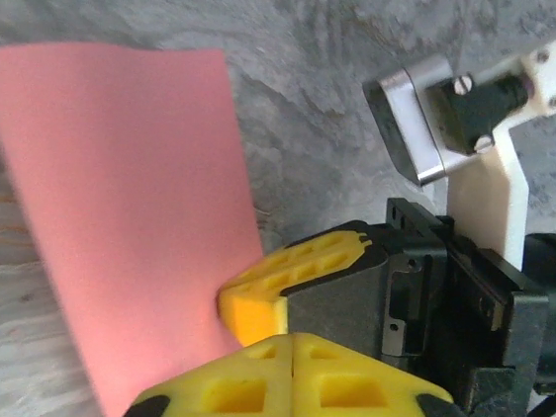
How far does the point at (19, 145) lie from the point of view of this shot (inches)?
About 4.1 inches.
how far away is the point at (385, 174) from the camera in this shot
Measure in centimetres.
About 26.9 centimetres.
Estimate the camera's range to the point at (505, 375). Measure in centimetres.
About 10.8 centimetres.
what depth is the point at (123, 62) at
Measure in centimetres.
About 12.3 centimetres.
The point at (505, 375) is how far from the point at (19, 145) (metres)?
About 0.148 metres.
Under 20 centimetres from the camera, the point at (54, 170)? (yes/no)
Yes.
